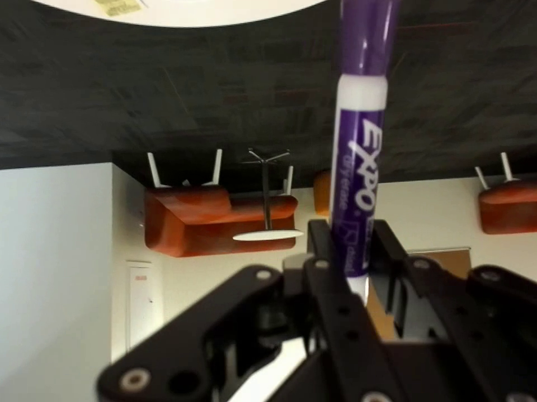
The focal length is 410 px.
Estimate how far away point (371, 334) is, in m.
0.089
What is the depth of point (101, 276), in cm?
322.5
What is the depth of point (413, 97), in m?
2.717
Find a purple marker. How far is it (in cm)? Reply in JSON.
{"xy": [369, 88], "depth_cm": 13.3}
